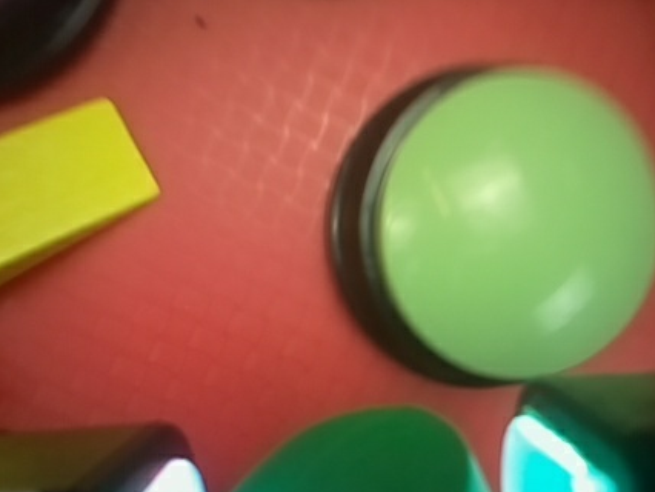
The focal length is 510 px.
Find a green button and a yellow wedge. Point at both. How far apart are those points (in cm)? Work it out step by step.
Green button: at (517, 216), depth ≈ 11.2 cm
Yellow wedge: at (19, 194), depth ≈ 12.0 cm
Difference in the image plane ≈ 11.9 cm
Depth difference = 12.0 - 11.2 = 0.8 cm
Straight-line distance = sqrt(difference in the image plane^2 + depth difference^2) = sqrt(11.9^2 + 0.8^2) = 11.9 cm
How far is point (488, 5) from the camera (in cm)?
14.5
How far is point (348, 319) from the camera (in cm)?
14.9
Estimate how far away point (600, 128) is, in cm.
11.5
